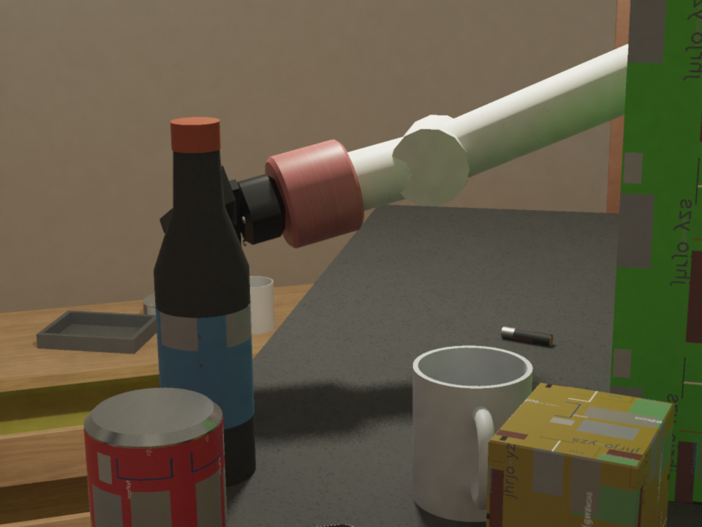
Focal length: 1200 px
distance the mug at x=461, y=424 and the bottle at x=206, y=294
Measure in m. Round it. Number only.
0.17
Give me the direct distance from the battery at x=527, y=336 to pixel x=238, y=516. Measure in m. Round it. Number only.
0.37
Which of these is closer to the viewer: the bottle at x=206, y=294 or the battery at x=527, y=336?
bottle
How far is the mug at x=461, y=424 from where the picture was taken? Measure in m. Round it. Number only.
0.70
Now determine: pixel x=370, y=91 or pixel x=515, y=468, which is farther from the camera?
pixel x=370, y=91
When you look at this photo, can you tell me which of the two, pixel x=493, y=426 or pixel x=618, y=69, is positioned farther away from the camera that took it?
pixel x=618, y=69
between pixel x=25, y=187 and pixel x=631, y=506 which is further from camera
pixel x=25, y=187
